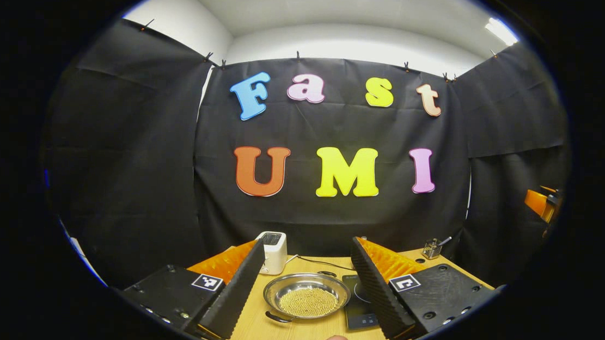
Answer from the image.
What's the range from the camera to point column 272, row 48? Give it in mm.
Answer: 1200
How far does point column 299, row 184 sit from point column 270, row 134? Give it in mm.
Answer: 345
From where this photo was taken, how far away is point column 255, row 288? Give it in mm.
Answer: 460
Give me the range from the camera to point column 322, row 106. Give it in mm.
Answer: 931
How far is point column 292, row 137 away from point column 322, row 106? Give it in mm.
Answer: 267
